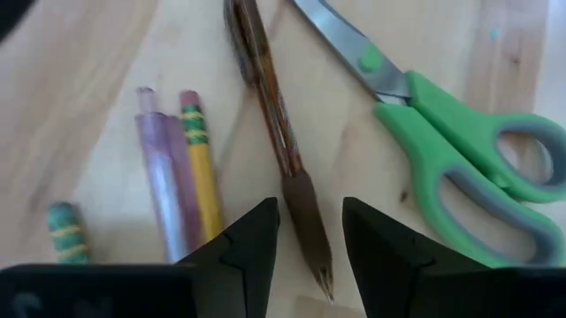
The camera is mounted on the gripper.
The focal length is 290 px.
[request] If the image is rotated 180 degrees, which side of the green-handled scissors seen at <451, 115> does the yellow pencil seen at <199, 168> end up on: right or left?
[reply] Right.
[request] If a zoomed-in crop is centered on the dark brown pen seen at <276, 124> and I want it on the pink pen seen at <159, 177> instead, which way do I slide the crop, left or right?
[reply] Left.
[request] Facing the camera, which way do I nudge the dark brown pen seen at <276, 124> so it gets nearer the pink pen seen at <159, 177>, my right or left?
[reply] Right.
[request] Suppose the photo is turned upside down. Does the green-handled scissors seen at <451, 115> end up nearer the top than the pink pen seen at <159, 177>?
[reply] No.
